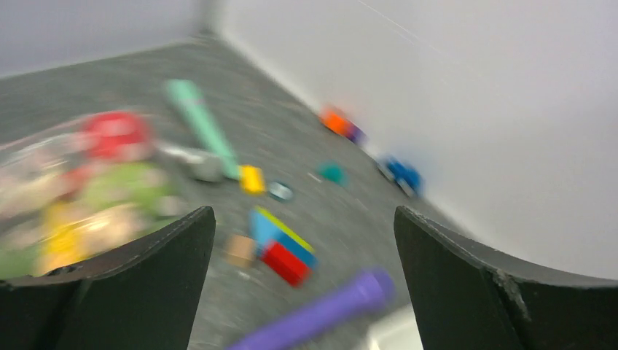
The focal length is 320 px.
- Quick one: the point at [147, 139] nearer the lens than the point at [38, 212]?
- no
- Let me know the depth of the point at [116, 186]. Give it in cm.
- 34.3 cm
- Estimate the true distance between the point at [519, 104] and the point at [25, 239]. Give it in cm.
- 64.8 cm
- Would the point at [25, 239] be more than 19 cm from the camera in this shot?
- yes
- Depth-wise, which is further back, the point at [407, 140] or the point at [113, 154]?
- the point at [407, 140]
